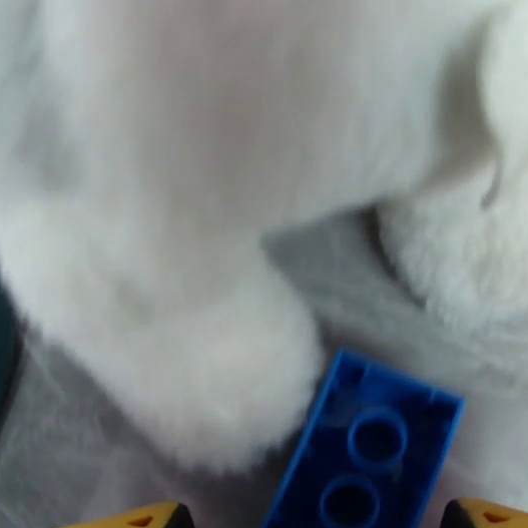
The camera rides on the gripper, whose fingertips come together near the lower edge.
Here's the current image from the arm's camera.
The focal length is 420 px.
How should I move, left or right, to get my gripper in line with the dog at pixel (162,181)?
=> Left.
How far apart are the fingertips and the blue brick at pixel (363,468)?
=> 1.7 cm.
